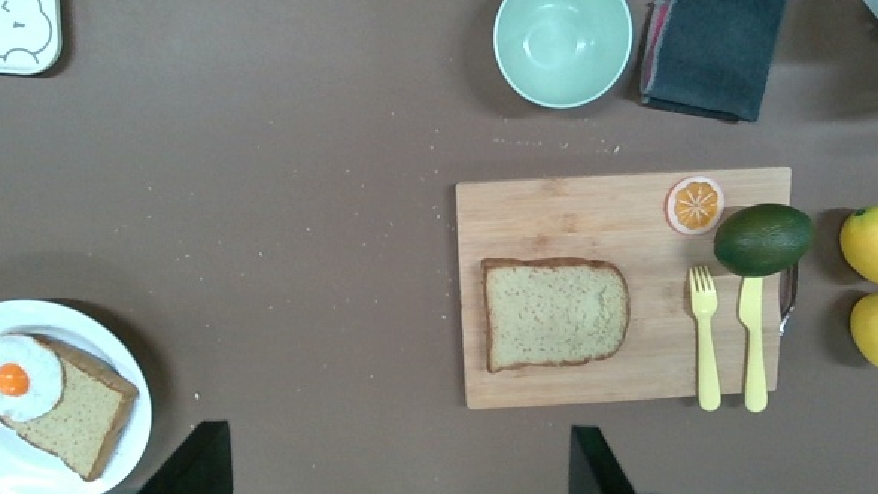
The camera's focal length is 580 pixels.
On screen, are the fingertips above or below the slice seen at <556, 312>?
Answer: below
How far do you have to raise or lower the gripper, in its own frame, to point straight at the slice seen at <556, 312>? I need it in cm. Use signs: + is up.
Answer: -7
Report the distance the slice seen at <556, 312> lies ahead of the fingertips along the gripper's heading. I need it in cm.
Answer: 39
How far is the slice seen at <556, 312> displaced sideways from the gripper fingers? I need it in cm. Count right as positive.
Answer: +13
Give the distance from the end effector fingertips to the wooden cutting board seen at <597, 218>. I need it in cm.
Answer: 44
